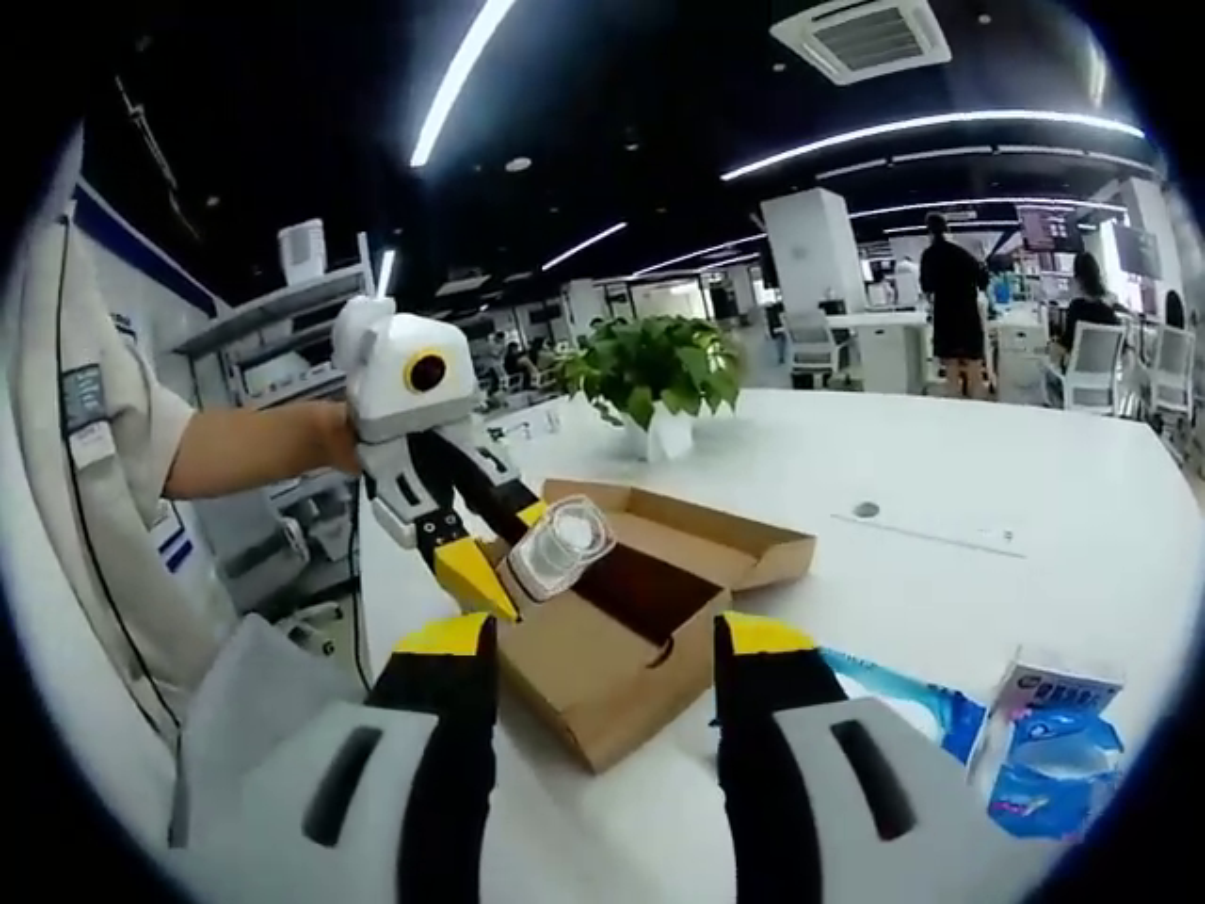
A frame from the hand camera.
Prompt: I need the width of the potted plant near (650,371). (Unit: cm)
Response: 28.7 centimetres.

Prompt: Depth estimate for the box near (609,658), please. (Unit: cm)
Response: 33.5 centimetres.

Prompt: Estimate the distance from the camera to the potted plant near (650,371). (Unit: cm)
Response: 71.7 centimetres.

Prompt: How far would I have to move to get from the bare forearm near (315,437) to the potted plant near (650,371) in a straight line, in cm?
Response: 57.8 centimetres.

